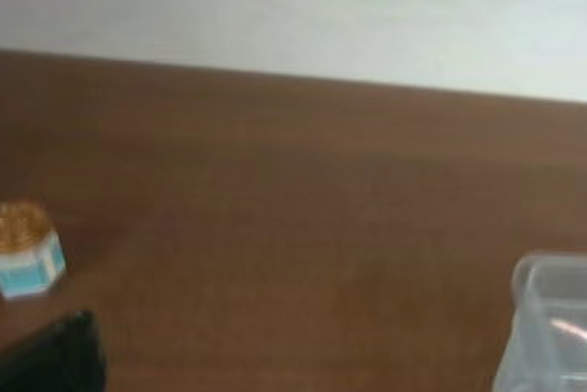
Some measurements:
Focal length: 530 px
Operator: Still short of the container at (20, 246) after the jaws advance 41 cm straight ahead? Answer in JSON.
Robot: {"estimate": false}
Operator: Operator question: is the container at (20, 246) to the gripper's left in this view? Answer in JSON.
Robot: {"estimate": true}
